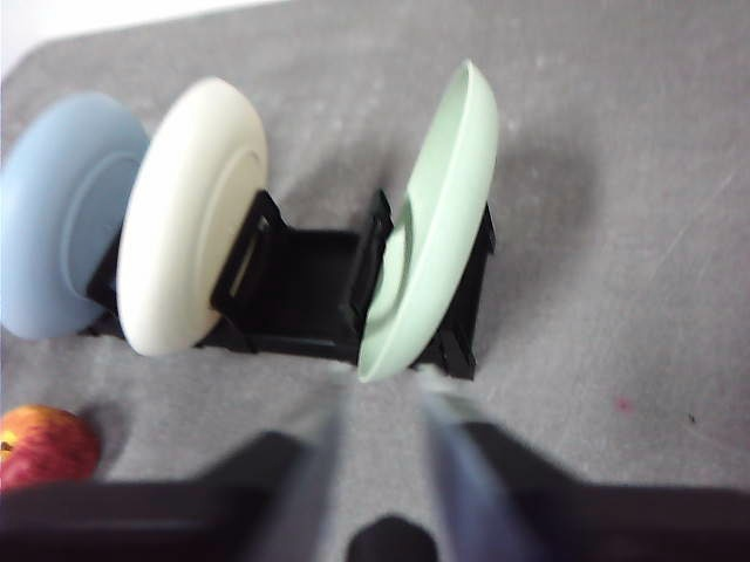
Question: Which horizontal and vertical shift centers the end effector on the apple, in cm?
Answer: left 23.2 cm and down 16.8 cm

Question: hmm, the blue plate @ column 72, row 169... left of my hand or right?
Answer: left

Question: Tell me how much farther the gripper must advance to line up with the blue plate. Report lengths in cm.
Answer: about 26.3 cm

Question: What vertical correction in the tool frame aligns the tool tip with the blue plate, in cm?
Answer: up 0.9 cm

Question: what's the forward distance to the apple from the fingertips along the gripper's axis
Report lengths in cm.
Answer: about 18.6 cm

